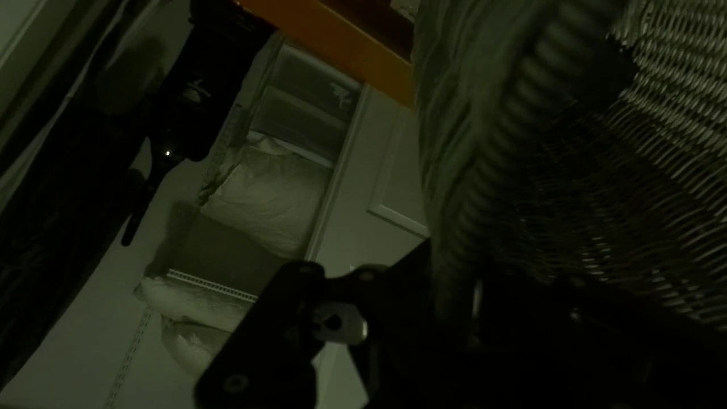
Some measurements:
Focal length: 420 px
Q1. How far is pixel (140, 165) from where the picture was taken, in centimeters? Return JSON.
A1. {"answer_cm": 147.1}

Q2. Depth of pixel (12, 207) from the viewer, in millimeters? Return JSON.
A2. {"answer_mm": 955}

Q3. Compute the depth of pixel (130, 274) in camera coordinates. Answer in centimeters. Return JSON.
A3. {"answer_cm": 144.5}

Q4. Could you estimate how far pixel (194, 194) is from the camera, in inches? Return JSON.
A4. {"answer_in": 62.0}

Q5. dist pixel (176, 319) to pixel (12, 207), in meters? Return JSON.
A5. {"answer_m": 0.509}

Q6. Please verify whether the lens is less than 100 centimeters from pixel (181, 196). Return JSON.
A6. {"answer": false}

